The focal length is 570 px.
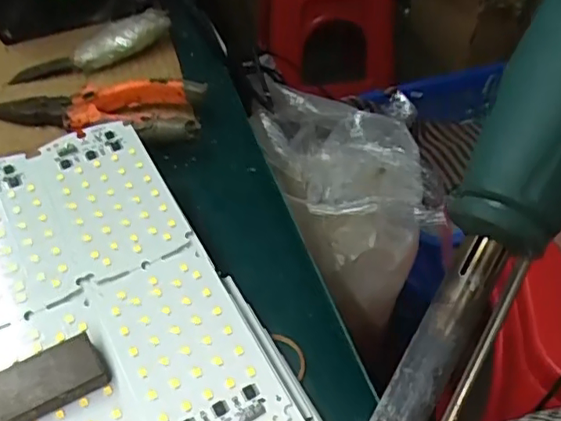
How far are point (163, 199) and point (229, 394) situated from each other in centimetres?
9.9

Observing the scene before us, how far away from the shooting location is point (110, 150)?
0.288 meters

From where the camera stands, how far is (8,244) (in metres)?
0.253

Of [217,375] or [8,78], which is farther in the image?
[8,78]

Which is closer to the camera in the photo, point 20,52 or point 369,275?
point 20,52

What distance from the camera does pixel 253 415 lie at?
0.693 ft

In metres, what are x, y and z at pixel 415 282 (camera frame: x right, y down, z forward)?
(0.201, 0.106, 0.842)

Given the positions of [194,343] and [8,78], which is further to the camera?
[8,78]

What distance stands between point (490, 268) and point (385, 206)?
0.401 m

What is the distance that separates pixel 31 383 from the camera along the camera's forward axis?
0.677 feet

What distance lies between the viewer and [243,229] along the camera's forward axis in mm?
313

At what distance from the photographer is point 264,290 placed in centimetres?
28.6

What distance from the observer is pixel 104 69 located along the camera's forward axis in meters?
0.414

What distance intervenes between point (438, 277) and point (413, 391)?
2.391ft

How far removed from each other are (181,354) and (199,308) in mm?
21

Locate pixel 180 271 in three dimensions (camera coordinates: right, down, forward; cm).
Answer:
(-4.3, 2.6, 24.9)

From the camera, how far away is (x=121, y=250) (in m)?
0.255

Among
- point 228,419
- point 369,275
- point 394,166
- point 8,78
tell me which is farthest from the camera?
point 394,166

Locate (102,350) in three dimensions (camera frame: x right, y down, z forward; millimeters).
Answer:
(-70, 55, 226)

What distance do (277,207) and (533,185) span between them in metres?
0.191

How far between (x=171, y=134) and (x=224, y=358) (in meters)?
0.164

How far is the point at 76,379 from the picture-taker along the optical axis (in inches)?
8.19

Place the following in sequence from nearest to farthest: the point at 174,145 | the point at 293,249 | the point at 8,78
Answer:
1. the point at 293,249
2. the point at 174,145
3. the point at 8,78
